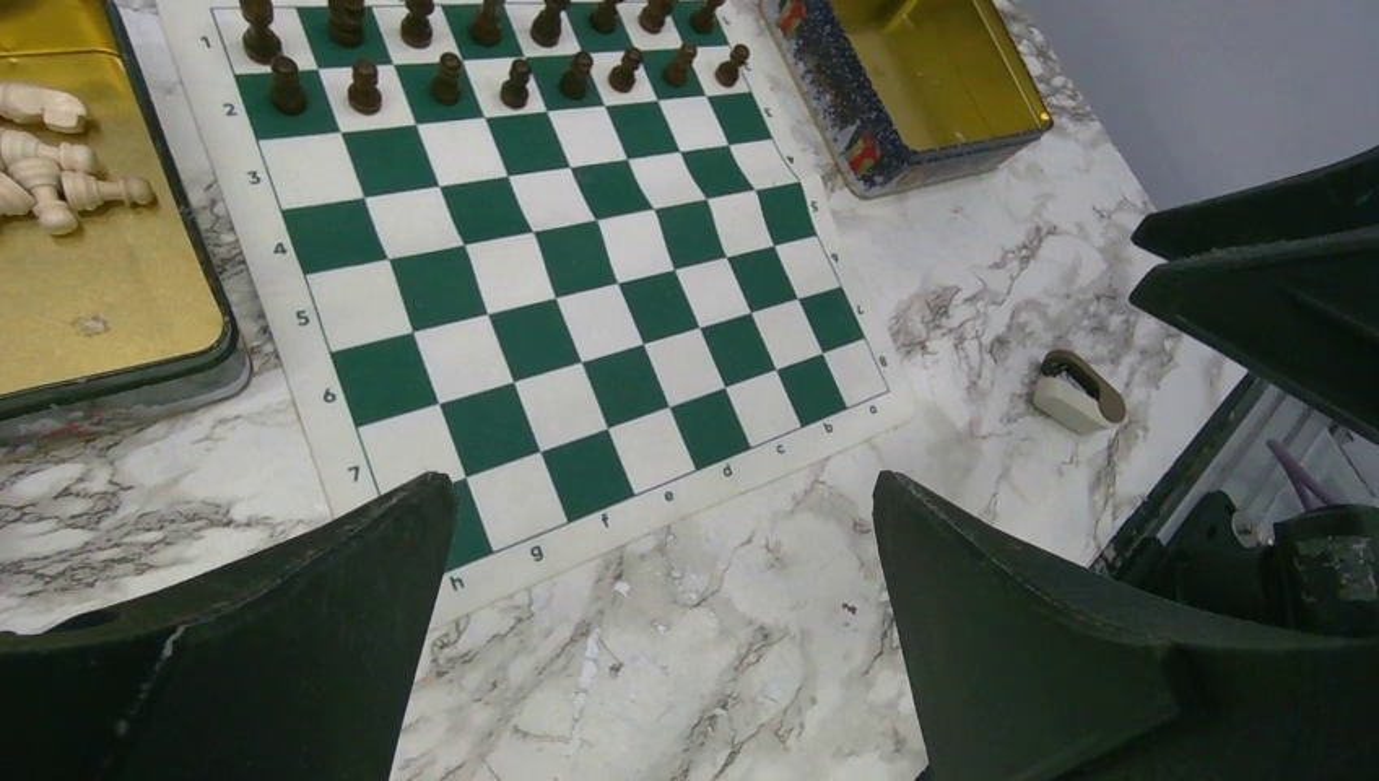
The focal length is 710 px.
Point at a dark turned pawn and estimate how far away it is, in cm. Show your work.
Position in the image: (448, 72)
Edges: (445, 104), (448, 53)
Apparent span = √((448 − 445)² + (104 − 53)²) = 51 px
Real span ≈ 2.7 cm
Distance from the camera = focal length × real span ÷ apparent span = 710 × 2.7 ÷ 51 = 37.6 cm
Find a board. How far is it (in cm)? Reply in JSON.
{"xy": [576, 329], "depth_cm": 37.0}
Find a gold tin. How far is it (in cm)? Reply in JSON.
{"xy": [73, 288], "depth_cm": 28.1}
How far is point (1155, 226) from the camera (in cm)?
29.5
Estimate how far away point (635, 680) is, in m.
0.331
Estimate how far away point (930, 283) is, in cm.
49.4
